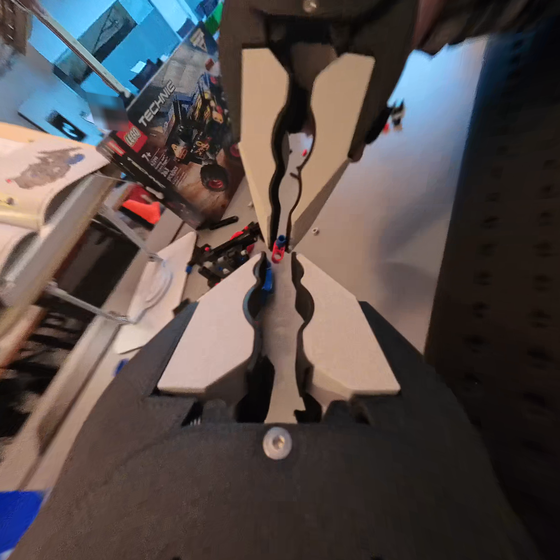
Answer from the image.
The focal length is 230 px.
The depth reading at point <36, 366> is 60.2 inches.
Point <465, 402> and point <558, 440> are 1.3 inches apart.
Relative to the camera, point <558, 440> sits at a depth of 4.0 inches.
